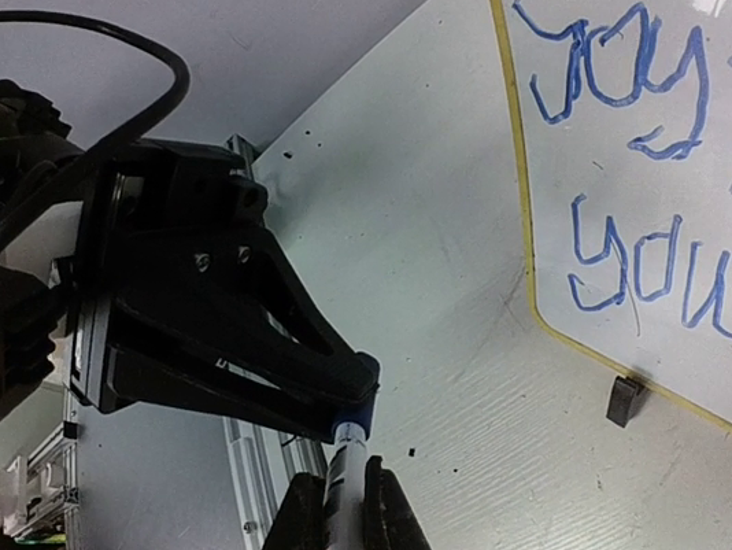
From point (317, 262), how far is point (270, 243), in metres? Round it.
The distance is about 0.28 metres.
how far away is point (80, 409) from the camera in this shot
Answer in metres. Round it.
Roughly 0.70 metres from the viewpoint.
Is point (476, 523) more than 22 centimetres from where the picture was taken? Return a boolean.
true
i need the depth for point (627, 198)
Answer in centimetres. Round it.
18 centimetres.
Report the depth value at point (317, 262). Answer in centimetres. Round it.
45 centimetres, roughly.
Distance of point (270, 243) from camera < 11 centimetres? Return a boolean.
false
